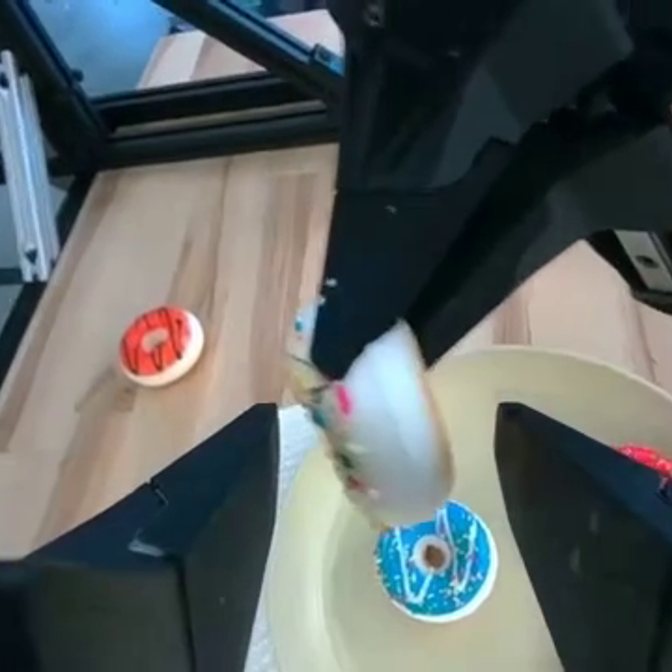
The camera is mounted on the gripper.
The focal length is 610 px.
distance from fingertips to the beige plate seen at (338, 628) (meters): 0.18
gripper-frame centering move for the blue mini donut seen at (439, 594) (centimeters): right 3, then down 12
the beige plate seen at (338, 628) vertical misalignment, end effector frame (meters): down 0.15
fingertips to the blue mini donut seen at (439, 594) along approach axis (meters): 0.09
